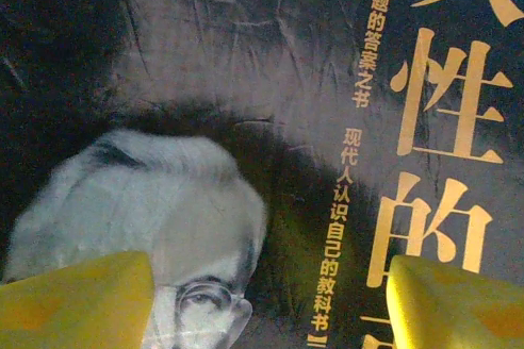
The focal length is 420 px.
Relative to my fingertips, how far to the side is the cover at (x=151, y=123)? Left: 2.5 centimetres.
How far from the camera would you say the cover at (x=151, y=123) is? 8.7 centimetres.
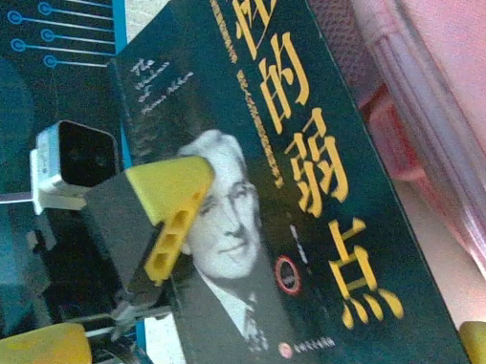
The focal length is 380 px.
Relative to my fingertips, how far to the side is the cover at (x=302, y=285)? Right: 1.3 centimetres.
How far from the camera would you say the cover at (x=302, y=285) is? 14.2 centimetres.
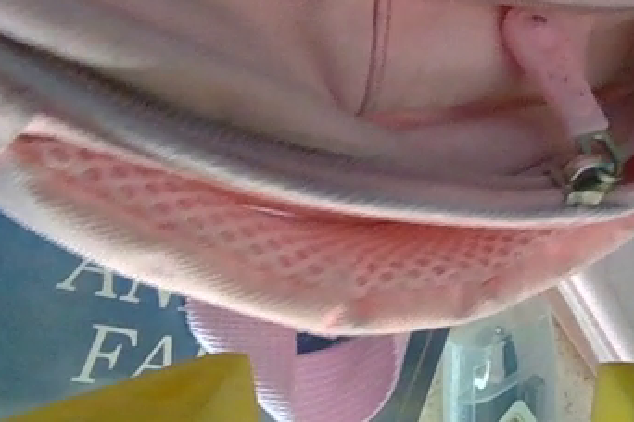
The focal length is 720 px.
Relative to my fingertips, how far to the side is the wide pink strap at (x=321, y=393)? Left: 2.1 centimetres.
How far from the camera would you say the wide pink strap at (x=321, y=393) is? 14.9 centimetres.
